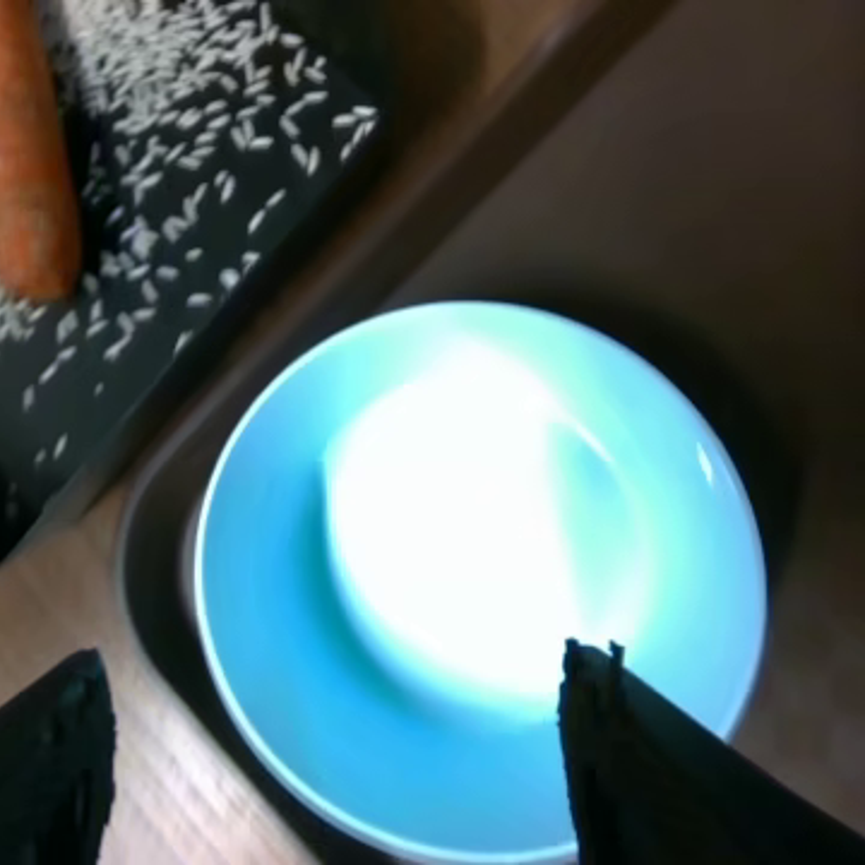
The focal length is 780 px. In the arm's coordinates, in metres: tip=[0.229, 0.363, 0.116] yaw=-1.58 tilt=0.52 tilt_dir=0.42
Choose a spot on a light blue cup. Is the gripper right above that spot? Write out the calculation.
Light blue cup: at (440, 789)
Going straight down, the gripper lands at: (422, 574)
Error right in the picture ~ 0.007 m
Error up in the picture ~ -0.046 m
Picture right, in the arm's axes = (cos(yaw), sin(yaw)) = (cos(-1.58), sin(-1.58)) = (-0.009, -1.000)
Picture up, in the arm's axes = (-sin(yaw), cos(yaw)) = (1.000, -0.009)
Move = error right * picture right + error up * picture up = 0.007 * (-0.009, -1.000) + (-0.046) * (1.000, -0.009) = (-0.046, -0.007) m
Target = tip + move = (0.229, 0.363) + (-0.046, -0.007) = (0.183, 0.356) m
Length of the move = sqrt((-0.046)**2 + (-0.007)**2) = 0.047 m
Lined up (within 0.02 m)? 0.047 >= 0.02, so no
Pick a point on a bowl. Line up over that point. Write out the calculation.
Bowl: at (388, 722)
Going straight down, the gripper lands at: (422, 574)
Error right in the picture ~ -0.008 m
Error up in the picture ~ -0.036 m
Picture right, in the arm's axes = (cos(yaw), sin(yaw)) = (cos(-1.58), sin(-1.58)) = (-0.009, -1.000)
Picture up, in the arm's axes = (-sin(yaw), cos(yaw)) = (1.000, -0.009)
Move = error right * picture right + error up * picture up = -0.008 * (-0.009, -1.000) + (-0.036) * (1.000, -0.009) = (-0.036, 0.008) m
Target = tip + move = (0.229, 0.363) + (-0.036, 0.008) = (0.193, 0.371) m
Length of the move = sqrt((-0.036)**2 + 0.008**2) = 0.037 m
Lined up already (within 0.02 m)? 0.037 >= 0.02, so no
